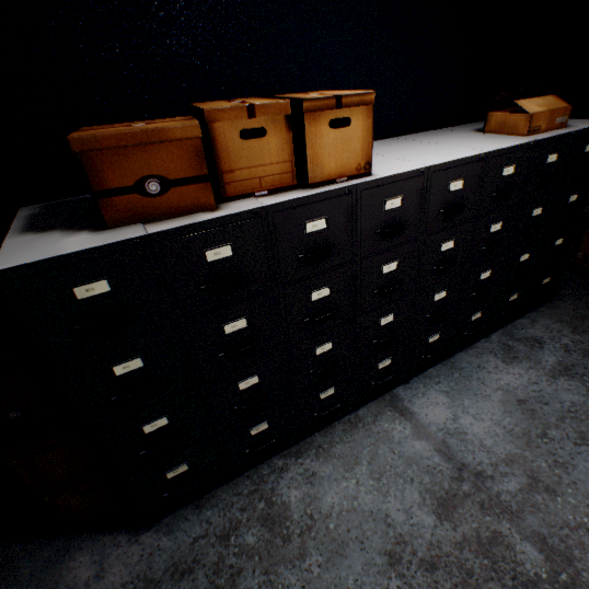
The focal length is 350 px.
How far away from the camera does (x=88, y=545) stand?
163 centimetres

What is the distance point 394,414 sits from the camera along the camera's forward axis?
6.65 ft

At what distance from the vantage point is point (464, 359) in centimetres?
233

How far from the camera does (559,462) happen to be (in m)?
1.68

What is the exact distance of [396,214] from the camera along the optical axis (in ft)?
5.06

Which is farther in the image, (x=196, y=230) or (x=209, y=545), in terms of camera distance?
(x=209, y=545)

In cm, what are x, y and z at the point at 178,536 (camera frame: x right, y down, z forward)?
(-51, 108, 162)

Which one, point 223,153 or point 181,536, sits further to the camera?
point 181,536

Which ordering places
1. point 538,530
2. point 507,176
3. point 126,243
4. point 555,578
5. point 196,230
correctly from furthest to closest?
point 507,176
point 538,530
point 555,578
point 196,230
point 126,243

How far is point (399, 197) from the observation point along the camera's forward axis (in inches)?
59.1

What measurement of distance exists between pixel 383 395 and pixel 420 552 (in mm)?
831

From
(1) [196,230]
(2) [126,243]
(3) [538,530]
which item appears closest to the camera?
(2) [126,243]

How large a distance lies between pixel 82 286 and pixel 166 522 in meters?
1.24

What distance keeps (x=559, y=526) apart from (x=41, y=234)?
2.30 metres

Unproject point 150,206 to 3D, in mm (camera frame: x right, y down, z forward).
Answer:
(-466, -291, 1163)

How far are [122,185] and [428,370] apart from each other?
2.02m

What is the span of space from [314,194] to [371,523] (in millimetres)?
1445

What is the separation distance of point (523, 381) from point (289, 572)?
5.59 ft

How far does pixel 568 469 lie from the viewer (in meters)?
1.65

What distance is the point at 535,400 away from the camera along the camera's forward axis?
78.7 inches

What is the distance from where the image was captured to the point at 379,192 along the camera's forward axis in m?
1.44

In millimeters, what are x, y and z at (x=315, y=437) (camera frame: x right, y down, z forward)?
(123, 789, 1959)

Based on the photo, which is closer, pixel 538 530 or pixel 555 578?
pixel 555 578
